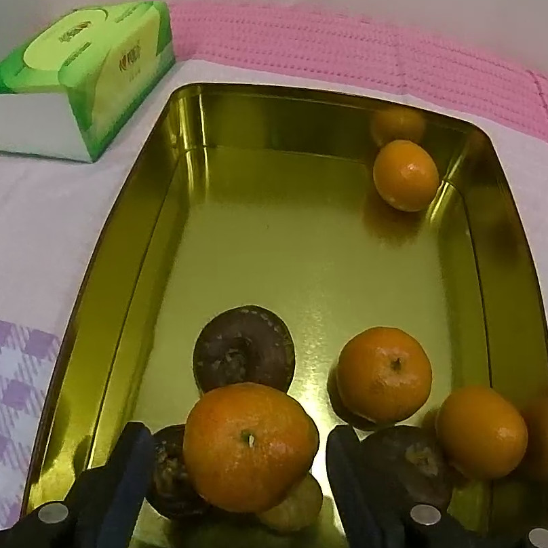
Operator: On a centred gripper, which side is a bumper pad against the green tissue box at [71, 87] least needed, left or right?
A) left B) right
Robot: B)
Operator: Scanning the photo from its left edge to its right, does the centre come before or after the green tissue box at [71, 87]?
A) after B) before
Robot: A)
